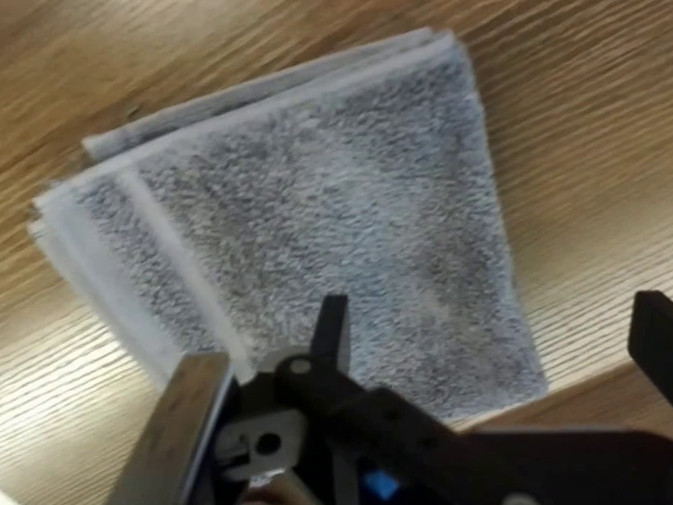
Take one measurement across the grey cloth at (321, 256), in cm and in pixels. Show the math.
Physical size: about 14.9 cm
Edges: (141, 305), (499, 209)
Size in pixels = sqrt((499 - 141)^2 + (305 - 209)^2) = 371 px
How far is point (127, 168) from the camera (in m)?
0.188
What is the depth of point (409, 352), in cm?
22.8
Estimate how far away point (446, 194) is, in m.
0.190
